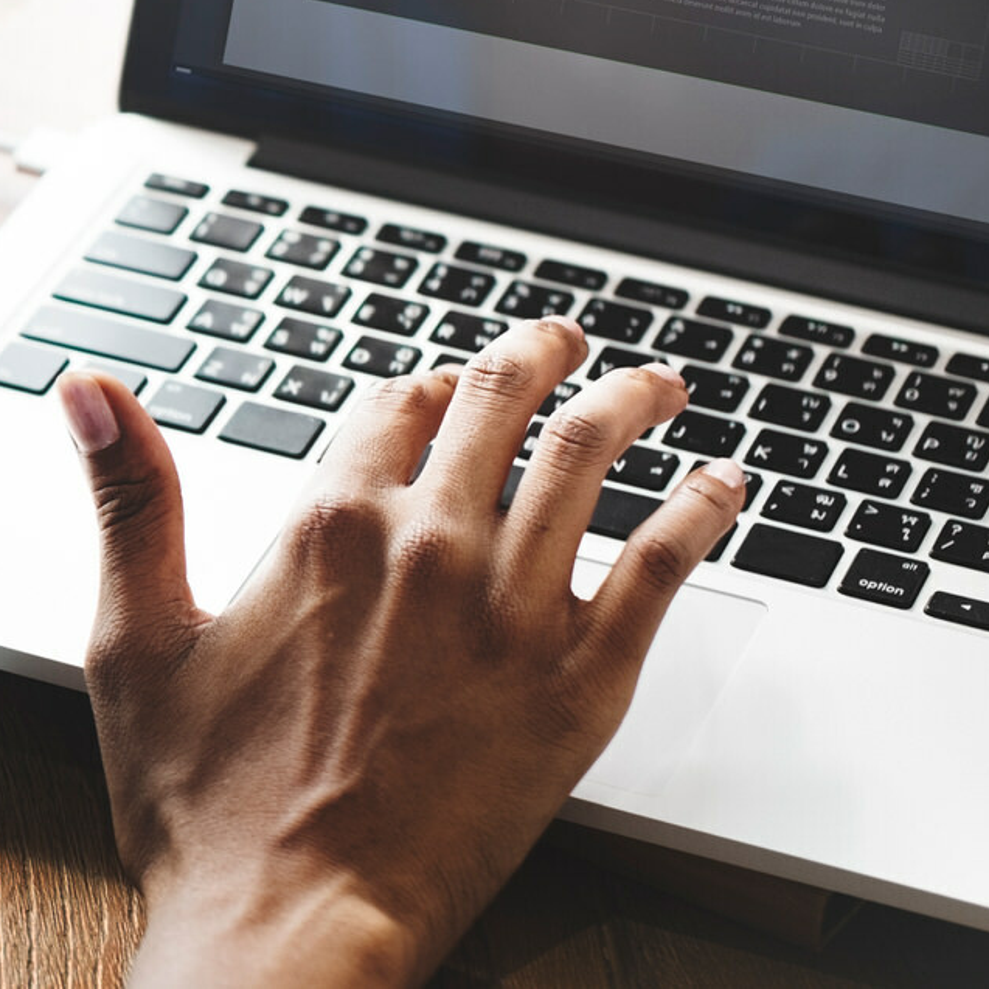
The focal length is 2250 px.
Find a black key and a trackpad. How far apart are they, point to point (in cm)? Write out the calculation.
Black key: at (107, 337), depth ≈ 51.3 cm
Trackpad: at (674, 680), depth ≈ 45.4 cm
Gap across the image ≈ 13.9 cm
Depth gap = 51.3 − 45.4 = 5.9 cm
Total distance = √(gap across the image² + depth gap²) = √(13.9² + 5.9²) = 15.1 cm
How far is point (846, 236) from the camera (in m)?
0.520
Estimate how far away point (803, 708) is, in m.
0.447
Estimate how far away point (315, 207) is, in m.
0.549
